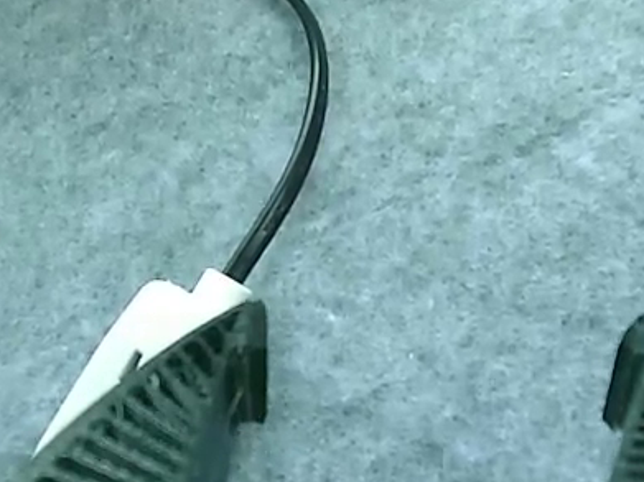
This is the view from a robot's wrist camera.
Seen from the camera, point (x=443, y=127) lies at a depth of 174 mm.
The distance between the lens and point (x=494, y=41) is 177 mm.
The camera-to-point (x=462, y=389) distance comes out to 152 mm.
